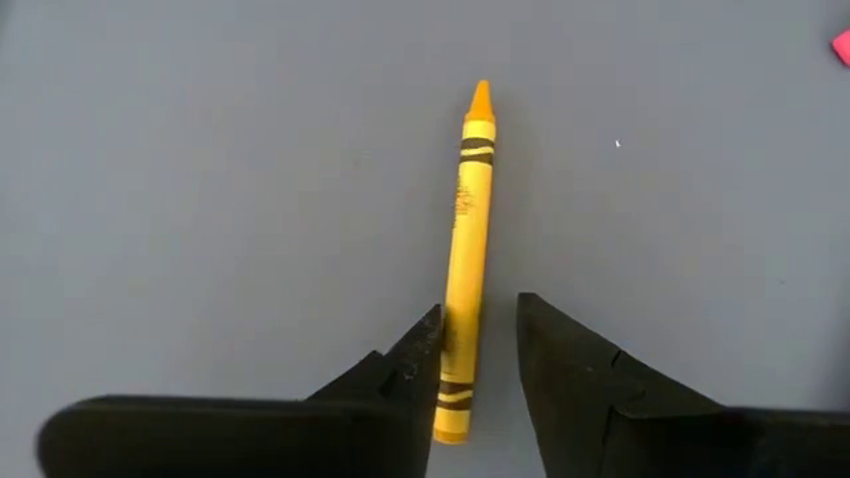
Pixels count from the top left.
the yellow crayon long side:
4 inches.
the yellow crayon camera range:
4 inches.
